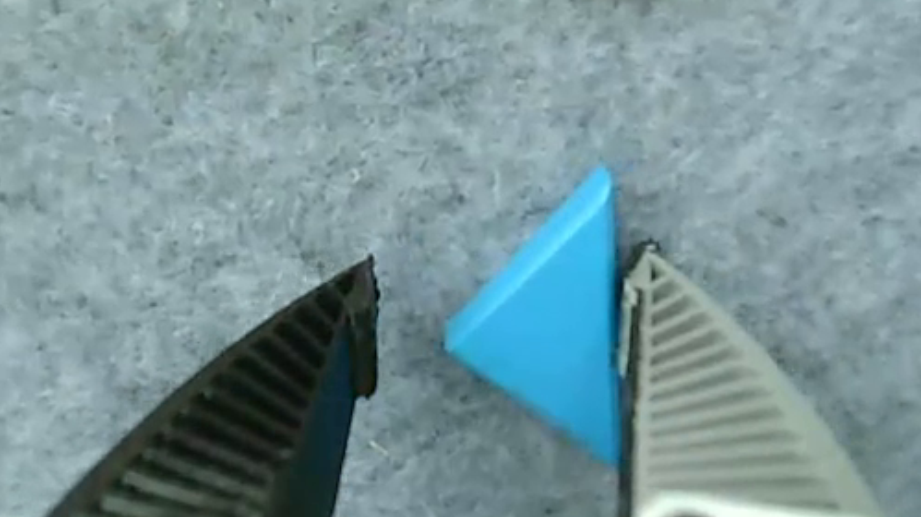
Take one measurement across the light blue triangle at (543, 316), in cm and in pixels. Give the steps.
Actual span ≈ 2.4 cm
Opposite edges: (452, 318), (617, 316)
Span in the image = √((617 − 452)² + (318 − 316)²) = 165 px
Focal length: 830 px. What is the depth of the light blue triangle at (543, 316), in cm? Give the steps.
Distance from the camera = focal length × actual span / span in the image = 830 × 2.4 / 165 = 12.1 cm
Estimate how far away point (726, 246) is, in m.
0.12
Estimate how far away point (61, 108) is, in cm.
12.0
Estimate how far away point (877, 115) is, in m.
0.11
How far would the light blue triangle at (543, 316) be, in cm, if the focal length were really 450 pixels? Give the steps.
Distance from the camera = focal length × actual span / span in the image = 450 × 2.4 / 165 = 6.5 cm
